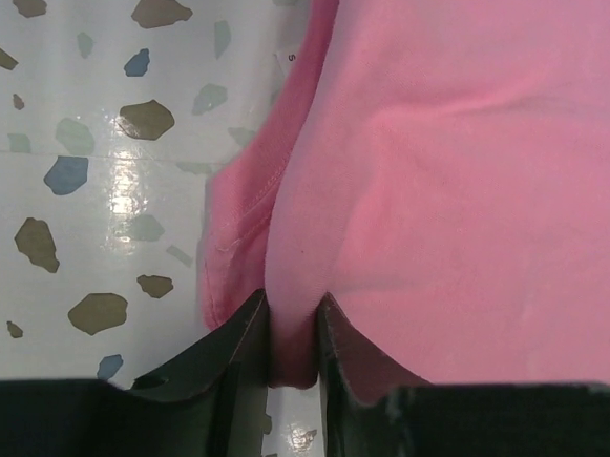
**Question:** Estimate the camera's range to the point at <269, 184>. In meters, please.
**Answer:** About 0.157 meters from the camera.

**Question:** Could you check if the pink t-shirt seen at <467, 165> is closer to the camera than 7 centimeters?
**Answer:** no

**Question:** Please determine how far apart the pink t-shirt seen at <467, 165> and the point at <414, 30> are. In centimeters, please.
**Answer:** 5.7 centimeters

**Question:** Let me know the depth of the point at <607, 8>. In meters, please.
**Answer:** Roughly 0.181 meters from the viewpoint.

